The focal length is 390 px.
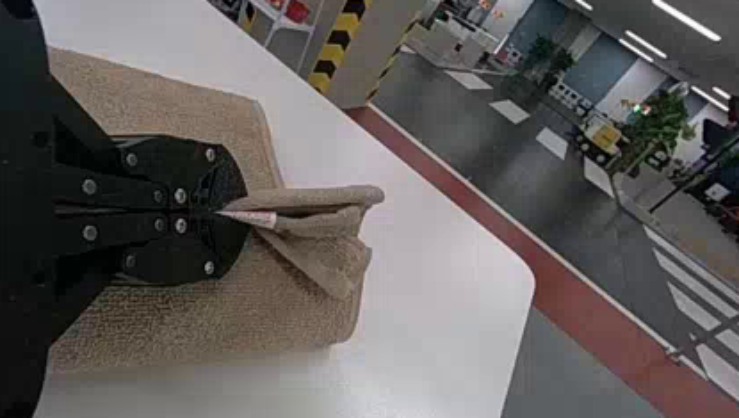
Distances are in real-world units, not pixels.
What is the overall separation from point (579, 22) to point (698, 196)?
496.1cm

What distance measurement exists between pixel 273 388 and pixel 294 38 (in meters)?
2.417

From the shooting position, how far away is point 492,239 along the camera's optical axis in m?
0.504

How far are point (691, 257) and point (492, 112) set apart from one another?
353.3 cm

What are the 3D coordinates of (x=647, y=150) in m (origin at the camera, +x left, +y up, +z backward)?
(-5.375, 1.138, -7.293)

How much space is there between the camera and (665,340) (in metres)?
2.708

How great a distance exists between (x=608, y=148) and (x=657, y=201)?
170.7 centimetres

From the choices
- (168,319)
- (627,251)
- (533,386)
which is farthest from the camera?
(627,251)

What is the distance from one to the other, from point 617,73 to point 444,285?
35.411 feet

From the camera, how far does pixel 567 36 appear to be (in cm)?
894.1

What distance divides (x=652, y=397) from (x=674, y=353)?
0.725 metres

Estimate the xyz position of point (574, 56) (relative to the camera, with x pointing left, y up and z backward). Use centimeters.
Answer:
(-492.9, 368.6, -911.6)

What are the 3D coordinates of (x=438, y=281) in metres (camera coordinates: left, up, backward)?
(-0.068, -0.071, -0.375)

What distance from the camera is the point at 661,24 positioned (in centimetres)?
729.4

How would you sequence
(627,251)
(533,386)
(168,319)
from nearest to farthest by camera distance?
(168,319) → (533,386) → (627,251)

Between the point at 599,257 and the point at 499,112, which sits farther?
the point at 499,112

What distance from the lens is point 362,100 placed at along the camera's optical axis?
299.8cm

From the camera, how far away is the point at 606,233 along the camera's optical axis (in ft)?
13.393

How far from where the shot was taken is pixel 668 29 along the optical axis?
24.050 ft

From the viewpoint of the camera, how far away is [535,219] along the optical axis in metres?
3.229

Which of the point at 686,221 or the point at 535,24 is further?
the point at 535,24

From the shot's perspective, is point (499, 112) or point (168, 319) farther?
point (499, 112)

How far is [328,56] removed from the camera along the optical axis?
90.54 inches
